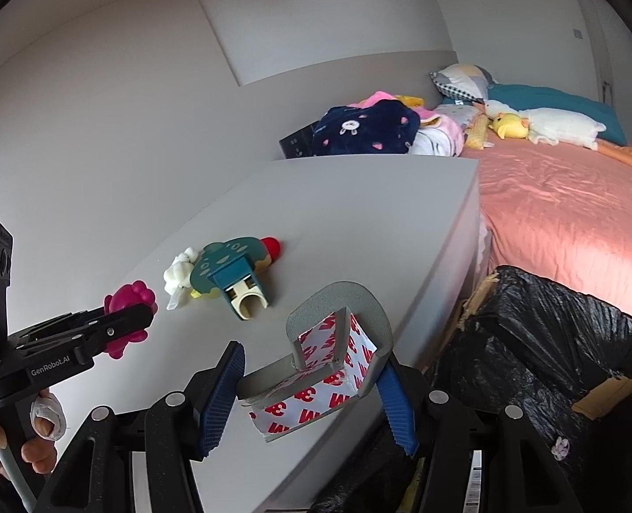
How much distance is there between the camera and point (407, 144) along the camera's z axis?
0.572m

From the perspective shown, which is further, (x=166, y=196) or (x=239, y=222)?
(x=166, y=196)

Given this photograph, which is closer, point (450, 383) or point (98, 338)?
point (98, 338)

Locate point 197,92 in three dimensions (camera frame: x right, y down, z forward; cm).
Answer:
(-25.3, -36.5, 47.1)

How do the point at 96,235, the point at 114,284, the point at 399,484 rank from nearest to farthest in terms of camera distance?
1. the point at 399,484
2. the point at 96,235
3. the point at 114,284

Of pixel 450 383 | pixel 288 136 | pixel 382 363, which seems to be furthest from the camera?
pixel 288 136

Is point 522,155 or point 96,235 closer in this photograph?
point 96,235

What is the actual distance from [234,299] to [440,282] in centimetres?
20.1

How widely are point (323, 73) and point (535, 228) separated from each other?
788 mm

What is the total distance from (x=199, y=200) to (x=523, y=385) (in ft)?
2.314

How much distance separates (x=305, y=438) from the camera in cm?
14.4

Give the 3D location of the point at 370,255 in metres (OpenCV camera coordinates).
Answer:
(0.053, -0.002, 0.261)

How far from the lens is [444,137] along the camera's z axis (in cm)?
76.3

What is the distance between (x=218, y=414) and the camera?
0.242ft

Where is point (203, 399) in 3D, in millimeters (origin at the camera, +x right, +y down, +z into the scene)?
(-35, 44, 71)

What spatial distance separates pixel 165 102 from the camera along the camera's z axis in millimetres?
427

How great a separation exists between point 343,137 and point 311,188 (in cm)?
26.7

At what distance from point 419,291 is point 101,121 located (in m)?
0.576

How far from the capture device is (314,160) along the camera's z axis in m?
0.545

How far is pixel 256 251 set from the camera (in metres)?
0.247

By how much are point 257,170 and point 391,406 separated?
64.2cm

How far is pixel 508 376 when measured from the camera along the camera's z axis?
301 millimetres

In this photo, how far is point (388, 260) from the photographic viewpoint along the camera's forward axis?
247 millimetres
